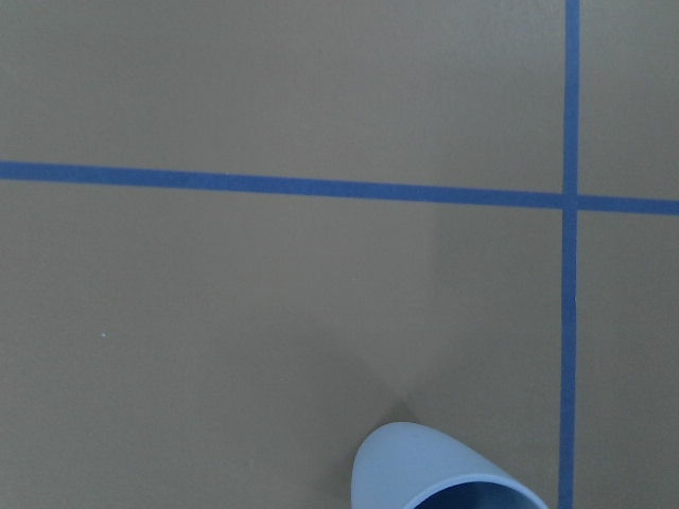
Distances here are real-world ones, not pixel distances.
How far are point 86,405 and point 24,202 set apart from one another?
0.379ft

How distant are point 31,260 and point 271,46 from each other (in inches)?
7.07

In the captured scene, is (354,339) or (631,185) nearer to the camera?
(354,339)

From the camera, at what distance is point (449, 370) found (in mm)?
299

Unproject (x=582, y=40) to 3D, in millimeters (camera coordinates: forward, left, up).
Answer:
(320, -158, 141)

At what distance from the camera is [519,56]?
313mm

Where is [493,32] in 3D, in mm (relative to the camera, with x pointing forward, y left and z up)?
(310, -97, 142)

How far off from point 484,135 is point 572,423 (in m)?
0.19

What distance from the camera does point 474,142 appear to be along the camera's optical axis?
1.005ft

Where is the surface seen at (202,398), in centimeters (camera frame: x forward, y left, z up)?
(27.8, 7.8, -7.9)

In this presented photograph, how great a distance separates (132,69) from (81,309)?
0.14 m

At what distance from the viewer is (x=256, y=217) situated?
285mm

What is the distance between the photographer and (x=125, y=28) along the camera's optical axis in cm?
27.7

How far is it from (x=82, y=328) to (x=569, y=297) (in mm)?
289

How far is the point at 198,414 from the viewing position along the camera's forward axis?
10.91 inches

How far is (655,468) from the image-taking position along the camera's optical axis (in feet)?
1.04

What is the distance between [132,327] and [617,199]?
30.9 centimetres

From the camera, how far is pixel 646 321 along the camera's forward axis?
32.0 cm

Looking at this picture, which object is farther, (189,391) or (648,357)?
(648,357)

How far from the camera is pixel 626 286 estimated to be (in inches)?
12.55

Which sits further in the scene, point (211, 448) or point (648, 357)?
point (648, 357)
